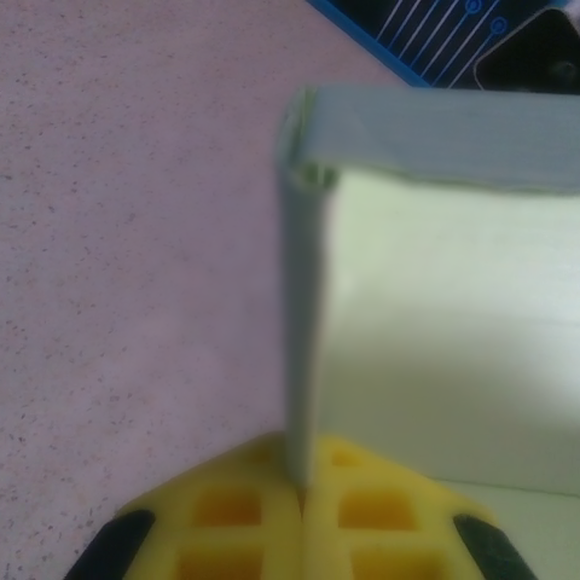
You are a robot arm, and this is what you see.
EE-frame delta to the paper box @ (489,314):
right by 39 mm; up by 23 mm; forward by 19 mm
